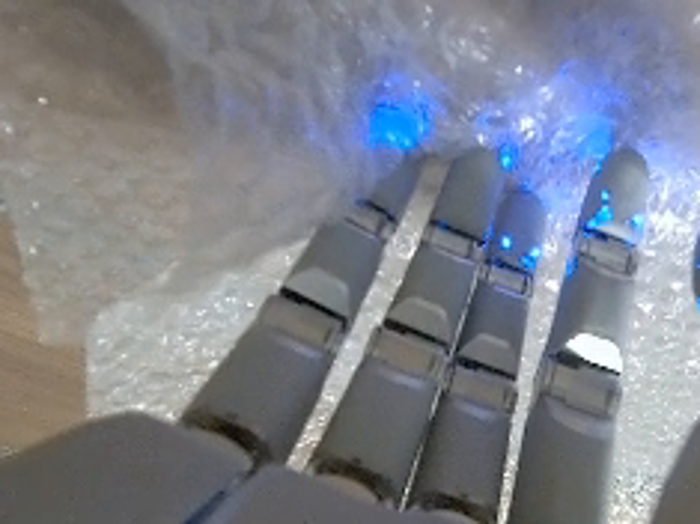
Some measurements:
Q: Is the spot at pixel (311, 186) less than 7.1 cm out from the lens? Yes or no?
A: No.
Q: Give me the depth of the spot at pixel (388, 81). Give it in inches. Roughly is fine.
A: 6 in.
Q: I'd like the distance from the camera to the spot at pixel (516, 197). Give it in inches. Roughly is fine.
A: 6 in.
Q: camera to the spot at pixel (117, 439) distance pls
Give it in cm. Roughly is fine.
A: 8 cm.
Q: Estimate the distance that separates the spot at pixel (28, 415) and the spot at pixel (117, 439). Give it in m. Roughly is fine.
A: 0.34 m.
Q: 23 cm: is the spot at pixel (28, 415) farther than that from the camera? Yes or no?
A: Yes.
